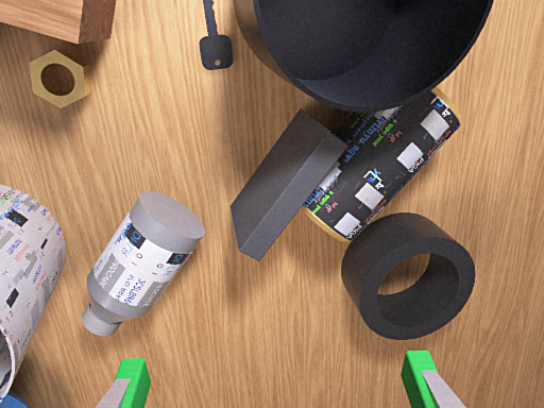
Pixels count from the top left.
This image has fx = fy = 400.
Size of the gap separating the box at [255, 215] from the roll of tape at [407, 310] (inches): 4
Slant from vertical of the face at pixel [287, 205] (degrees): 90
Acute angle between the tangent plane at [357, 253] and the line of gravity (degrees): 0
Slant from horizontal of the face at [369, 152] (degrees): 34
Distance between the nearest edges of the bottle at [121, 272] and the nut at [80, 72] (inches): 3
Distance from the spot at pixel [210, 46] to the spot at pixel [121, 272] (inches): 7
